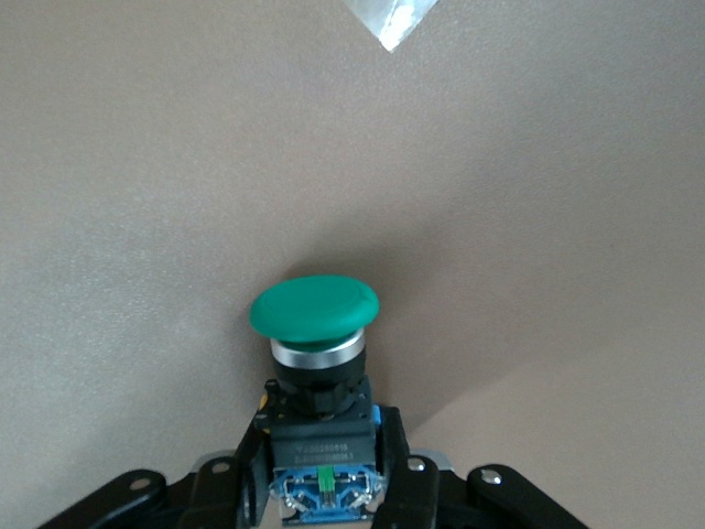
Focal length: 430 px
Find the distance between the green button seen at (315, 310) and the camera.
=> 12.0 cm
Please determine whether the point at (202, 213) is closer to the camera than the point at (403, 401).
=> yes
Distance of the point at (69, 388) from the lens?
=> 15.2 cm
The point at (74, 411) and the point at (583, 509): which of them is farther from the lens?
=> the point at (583, 509)
How far into the scene is the point at (653, 445), counting from the camera?
=> 17.1 cm
What's the z-distance of the point at (337, 492) from the camera?
=> 13.4 cm
